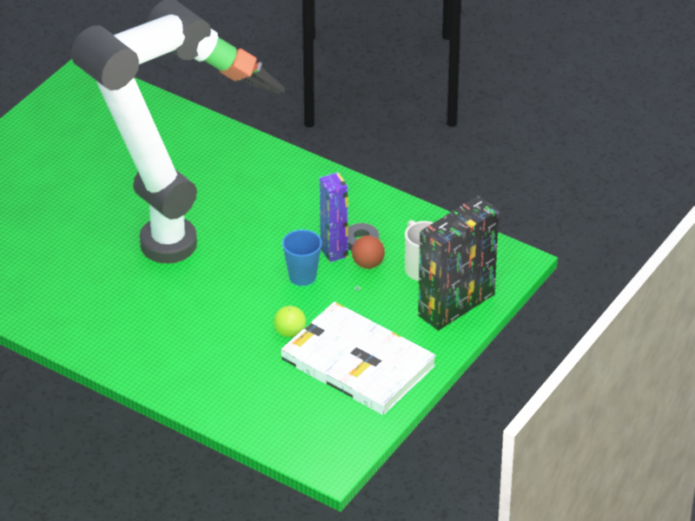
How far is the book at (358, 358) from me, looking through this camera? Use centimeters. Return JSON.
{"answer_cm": 483}
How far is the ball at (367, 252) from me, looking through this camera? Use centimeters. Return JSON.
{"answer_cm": 501}
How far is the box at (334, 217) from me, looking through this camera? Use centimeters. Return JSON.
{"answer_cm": 499}
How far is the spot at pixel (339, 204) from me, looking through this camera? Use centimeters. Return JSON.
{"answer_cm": 498}
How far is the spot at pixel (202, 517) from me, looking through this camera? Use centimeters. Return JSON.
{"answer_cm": 573}
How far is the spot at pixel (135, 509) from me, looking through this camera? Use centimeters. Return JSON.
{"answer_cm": 575}
